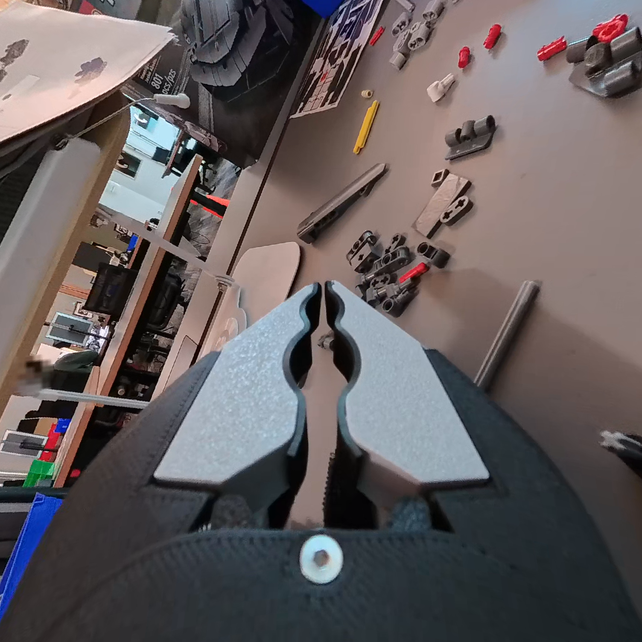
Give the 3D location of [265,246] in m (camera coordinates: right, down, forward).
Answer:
(-0.059, -0.079, 0.367)

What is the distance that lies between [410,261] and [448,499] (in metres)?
0.139

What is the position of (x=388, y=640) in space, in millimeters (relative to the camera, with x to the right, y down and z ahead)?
(8, 39, 42)

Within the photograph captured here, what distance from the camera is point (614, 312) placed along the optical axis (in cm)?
10.2

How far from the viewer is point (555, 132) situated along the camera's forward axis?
0.455 feet

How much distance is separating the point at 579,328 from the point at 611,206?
43 mm

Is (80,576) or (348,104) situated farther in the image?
(348,104)

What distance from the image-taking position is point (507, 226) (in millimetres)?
142

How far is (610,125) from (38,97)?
13.43 inches

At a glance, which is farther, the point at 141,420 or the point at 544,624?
the point at 141,420

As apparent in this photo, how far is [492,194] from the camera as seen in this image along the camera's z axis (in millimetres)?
153

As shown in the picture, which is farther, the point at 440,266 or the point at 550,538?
the point at 440,266

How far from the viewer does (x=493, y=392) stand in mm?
124

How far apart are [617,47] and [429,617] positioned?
18.1 cm

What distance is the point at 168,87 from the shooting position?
0.463 meters

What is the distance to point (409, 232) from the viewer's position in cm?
19.2

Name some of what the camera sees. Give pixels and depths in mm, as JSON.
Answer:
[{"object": "grey table", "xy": [606, 248], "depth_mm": 110}, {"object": "grey axle rod", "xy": [506, 332], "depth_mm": 122}]

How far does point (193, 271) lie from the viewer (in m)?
4.731
